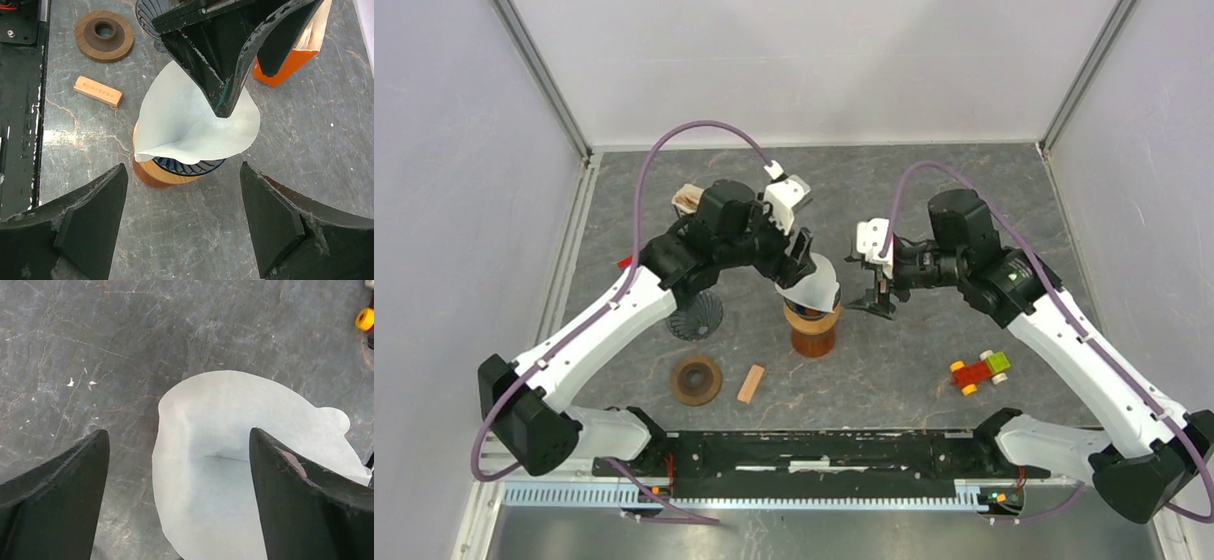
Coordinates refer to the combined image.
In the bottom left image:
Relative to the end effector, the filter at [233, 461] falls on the right.
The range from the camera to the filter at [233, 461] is 18 centimetres.
